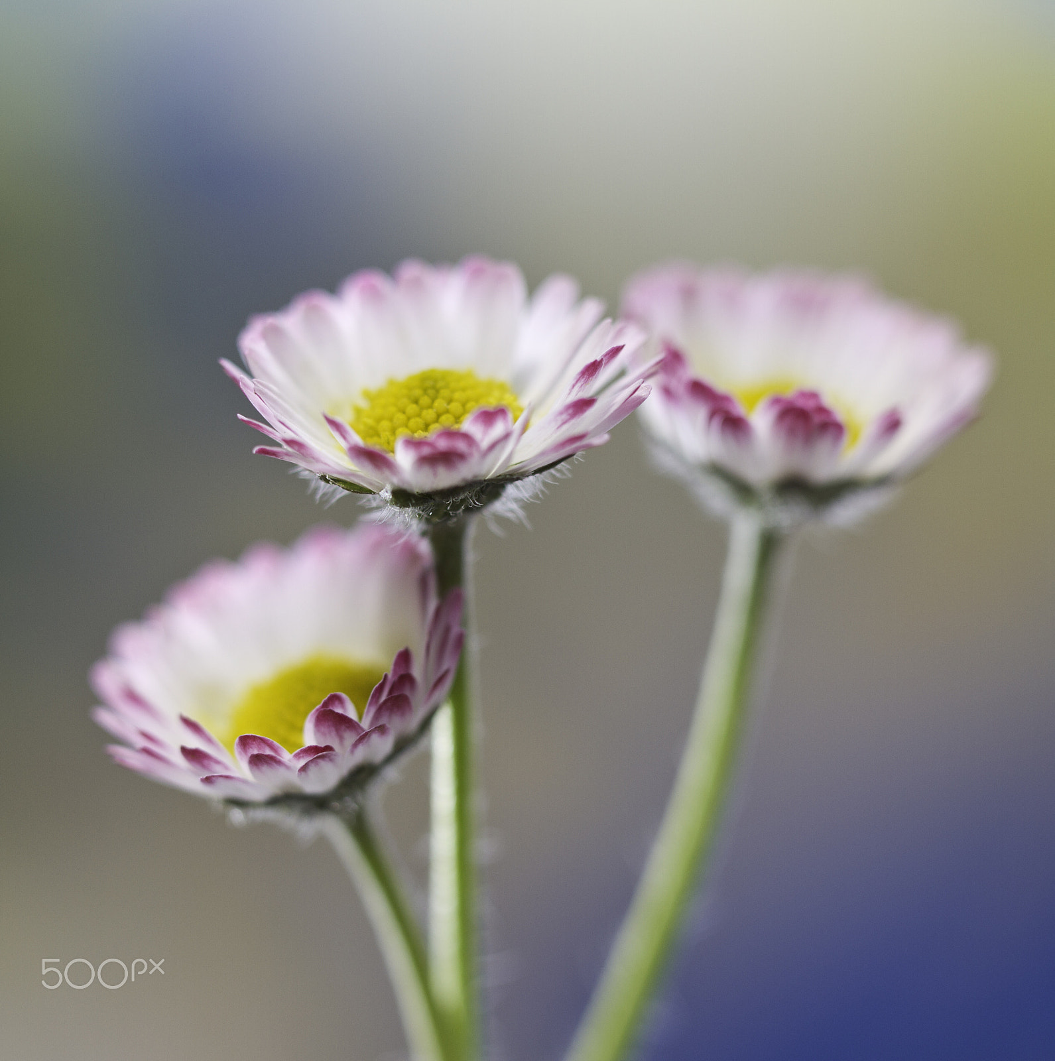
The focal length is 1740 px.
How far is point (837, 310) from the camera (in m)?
0.108
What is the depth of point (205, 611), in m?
0.099
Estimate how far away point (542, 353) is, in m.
0.092
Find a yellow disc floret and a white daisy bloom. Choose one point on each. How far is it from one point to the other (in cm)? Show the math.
Yellow disc floret: pixel (427, 404), depth ≈ 8.9 cm
White daisy bloom: pixel (439, 379), depth ≈ 9.0 cm
Gap across the image ≈ 0.2 cm
Depth gap = 9.0 - 8.9 = 0.1 cm
Total distance = sqrt(gap across the image^2 + depth gap^2) = sqrt(0.2^2 + 0.1^2) = 0.2 cm
